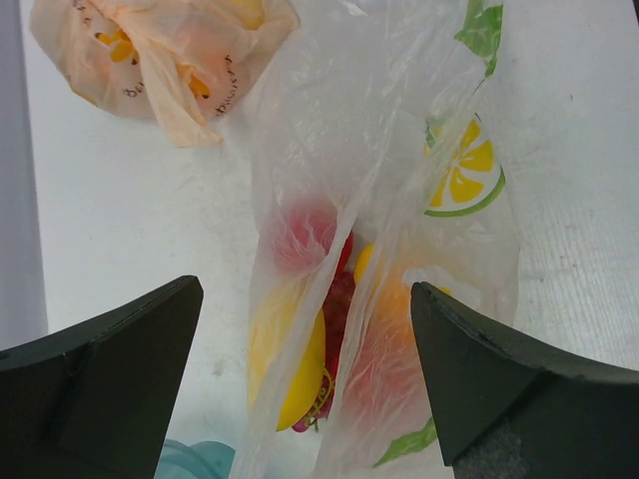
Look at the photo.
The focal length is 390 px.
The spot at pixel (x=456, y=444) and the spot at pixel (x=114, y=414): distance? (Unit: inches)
3.3 in
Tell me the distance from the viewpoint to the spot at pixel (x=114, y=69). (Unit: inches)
14.7 in
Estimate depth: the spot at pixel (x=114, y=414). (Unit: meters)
0.090 m
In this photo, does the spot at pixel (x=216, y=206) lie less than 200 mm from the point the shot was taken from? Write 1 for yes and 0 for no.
0
